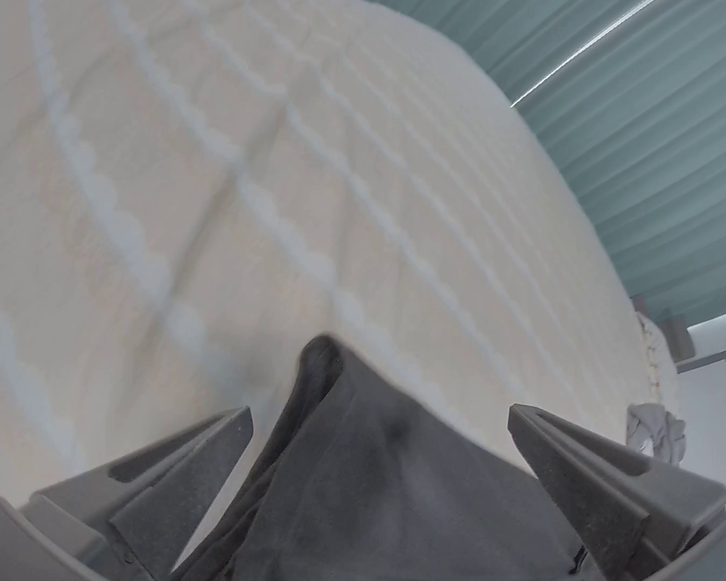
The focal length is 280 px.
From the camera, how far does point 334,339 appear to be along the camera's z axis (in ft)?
0.517

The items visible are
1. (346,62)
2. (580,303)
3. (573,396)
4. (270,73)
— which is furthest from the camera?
(580,303)

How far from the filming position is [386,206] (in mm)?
219

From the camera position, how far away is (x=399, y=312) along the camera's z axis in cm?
19.1

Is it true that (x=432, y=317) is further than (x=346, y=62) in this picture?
No

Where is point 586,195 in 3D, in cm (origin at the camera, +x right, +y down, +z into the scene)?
(115.1, -48.0, 114.0)

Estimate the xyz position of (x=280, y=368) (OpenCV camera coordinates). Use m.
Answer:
(-0.042, 0.040, 0.136)

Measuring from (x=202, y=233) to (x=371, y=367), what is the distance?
0.119m

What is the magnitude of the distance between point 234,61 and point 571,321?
0.546m

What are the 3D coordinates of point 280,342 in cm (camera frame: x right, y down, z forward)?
(-4.3, 2.7, 14.1)

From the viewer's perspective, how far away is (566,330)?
1.159 ft

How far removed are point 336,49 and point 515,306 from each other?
0.376m

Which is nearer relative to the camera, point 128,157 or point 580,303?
point 128,157

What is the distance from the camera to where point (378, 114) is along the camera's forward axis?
0.870 ft

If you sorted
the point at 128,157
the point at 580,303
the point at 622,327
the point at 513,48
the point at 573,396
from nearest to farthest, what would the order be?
the point at 128,157
the point at 573,396
the point at 580,303
the point at 622,327
the point at 513,48

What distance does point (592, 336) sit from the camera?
431 millimetres

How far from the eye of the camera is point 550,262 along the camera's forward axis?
1.333ft

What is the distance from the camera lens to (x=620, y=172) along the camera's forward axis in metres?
0.966

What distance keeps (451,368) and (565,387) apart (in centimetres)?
22.6

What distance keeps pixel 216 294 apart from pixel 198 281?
1.1cm

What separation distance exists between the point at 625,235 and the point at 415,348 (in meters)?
1.675

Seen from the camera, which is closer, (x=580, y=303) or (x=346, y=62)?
(x=346, y=62)

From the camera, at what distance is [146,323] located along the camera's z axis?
105 millimetres
